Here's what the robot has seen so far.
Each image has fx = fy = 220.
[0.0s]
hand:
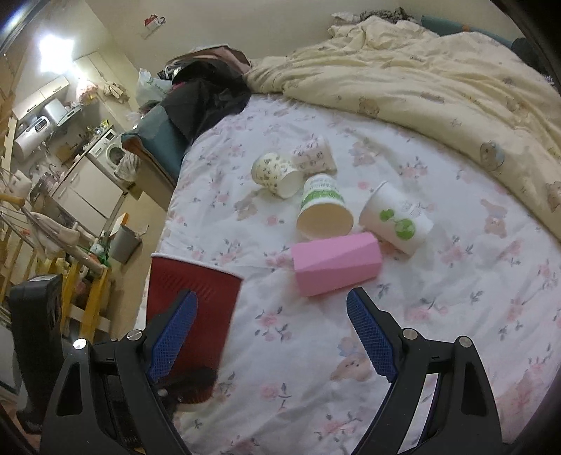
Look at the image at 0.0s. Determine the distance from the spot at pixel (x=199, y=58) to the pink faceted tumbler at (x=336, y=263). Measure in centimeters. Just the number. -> 128.0
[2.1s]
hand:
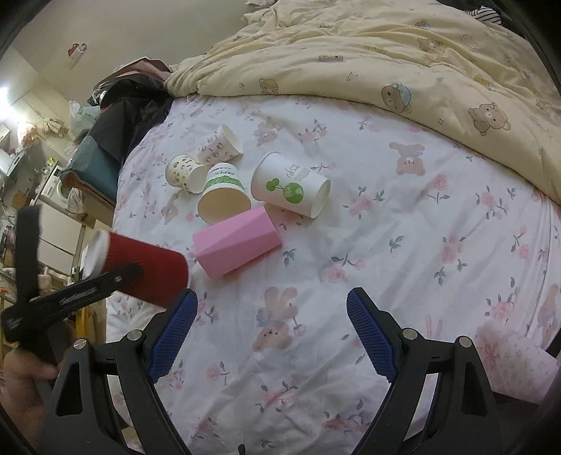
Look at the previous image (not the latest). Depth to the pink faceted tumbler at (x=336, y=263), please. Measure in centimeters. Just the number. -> 21.5
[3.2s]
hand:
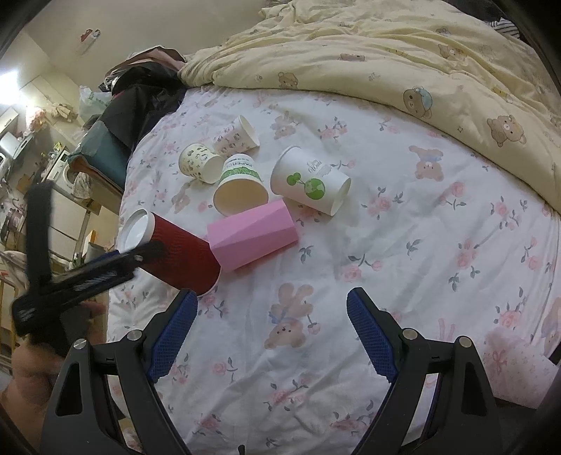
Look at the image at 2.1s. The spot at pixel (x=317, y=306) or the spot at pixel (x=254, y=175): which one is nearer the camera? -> spot at pixel (x=317, y=306)
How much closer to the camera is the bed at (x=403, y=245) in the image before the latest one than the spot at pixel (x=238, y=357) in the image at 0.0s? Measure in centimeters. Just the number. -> 4.0
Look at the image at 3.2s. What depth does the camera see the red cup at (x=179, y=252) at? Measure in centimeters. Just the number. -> 22.7
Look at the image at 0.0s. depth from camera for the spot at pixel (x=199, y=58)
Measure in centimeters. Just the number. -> 85.9
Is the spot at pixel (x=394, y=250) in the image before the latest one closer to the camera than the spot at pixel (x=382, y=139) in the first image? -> yes
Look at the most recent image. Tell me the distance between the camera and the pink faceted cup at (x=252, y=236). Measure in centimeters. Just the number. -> 23.3
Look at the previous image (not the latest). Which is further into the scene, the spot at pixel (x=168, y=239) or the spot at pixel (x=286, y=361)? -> spot at pixel (x=168, y=239)
